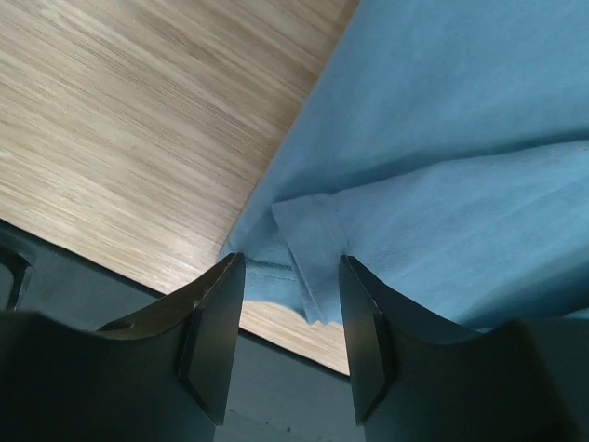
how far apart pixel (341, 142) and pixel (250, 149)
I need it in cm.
My estimate is 3.5 cm.
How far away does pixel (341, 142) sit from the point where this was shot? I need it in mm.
Roughly 135 mm from the viewpoint.
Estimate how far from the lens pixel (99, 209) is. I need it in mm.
160 mm or so.
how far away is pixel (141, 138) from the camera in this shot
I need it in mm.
141 mm.
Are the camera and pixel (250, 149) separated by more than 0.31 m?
No.
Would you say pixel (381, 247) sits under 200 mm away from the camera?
Yes.
